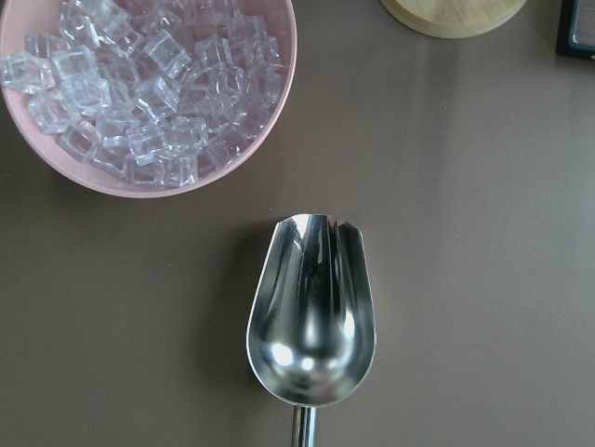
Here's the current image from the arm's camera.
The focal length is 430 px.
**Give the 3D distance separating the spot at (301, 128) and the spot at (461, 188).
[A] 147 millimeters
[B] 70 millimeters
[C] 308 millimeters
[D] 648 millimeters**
[A] 147 millimeters

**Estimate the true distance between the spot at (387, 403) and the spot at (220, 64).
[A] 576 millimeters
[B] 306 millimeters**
[B] 306 millimeters

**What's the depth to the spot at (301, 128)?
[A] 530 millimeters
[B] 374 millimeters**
[B] 374 millimeters

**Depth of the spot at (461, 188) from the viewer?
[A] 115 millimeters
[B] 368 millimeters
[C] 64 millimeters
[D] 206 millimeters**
[B] 368 millimeters

